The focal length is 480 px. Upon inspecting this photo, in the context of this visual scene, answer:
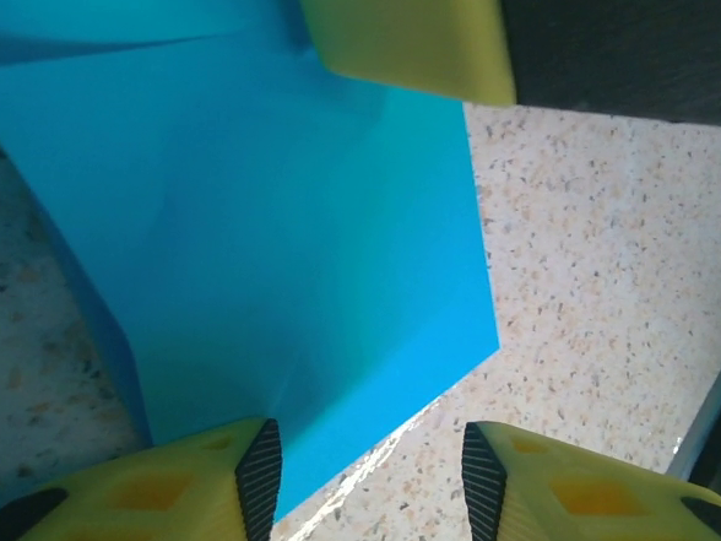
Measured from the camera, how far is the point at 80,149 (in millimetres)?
70

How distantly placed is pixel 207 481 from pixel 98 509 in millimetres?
13

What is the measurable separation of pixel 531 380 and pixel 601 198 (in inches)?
2.80

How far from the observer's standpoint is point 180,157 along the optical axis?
79mm

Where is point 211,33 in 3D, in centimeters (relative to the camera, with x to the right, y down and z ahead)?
(-2.5, -4.0, 8.0)

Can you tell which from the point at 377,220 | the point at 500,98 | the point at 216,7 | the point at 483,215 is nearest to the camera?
the point at 500,98

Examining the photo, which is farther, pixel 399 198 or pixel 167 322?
pixel 399 198

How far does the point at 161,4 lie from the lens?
74 millimetres

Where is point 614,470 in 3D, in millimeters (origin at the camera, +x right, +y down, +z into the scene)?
(36, 29, 68)

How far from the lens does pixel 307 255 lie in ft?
0.317

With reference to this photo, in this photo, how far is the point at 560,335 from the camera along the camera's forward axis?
16.4cm

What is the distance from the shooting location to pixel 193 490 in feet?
0.211

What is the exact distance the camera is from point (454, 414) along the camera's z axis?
0.132 metres

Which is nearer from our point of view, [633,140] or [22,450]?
[22,450]

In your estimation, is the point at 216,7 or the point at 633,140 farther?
the point at 633,140

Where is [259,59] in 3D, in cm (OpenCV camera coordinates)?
(-1.8, -3.8, 8.5)

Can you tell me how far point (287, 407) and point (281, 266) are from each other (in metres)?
0.029

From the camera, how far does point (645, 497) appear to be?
0.061 meters

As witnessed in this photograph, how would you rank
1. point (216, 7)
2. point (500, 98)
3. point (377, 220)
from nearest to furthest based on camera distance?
point (500, 98) < point (216, 7) < point (377, 220)

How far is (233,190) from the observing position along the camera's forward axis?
0.280 feet

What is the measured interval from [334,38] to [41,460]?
80mm

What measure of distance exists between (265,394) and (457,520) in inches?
3.21
